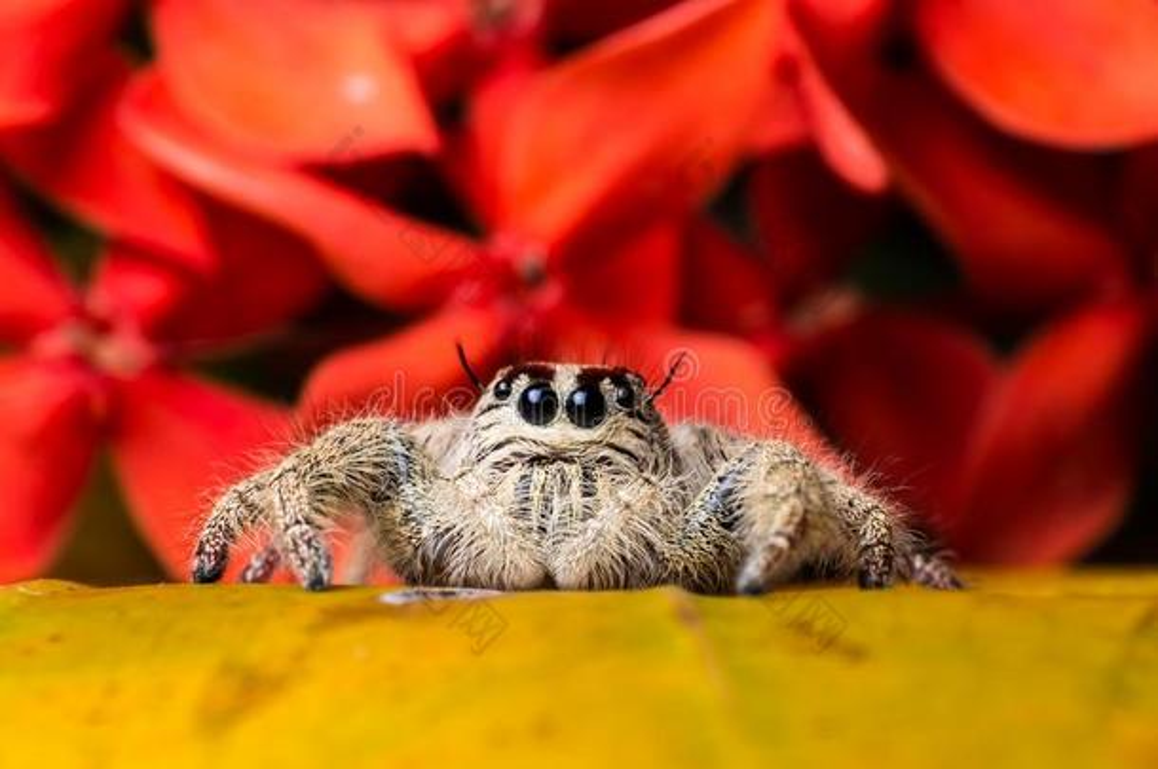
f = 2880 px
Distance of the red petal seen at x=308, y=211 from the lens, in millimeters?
95
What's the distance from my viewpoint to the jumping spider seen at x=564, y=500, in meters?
0.074
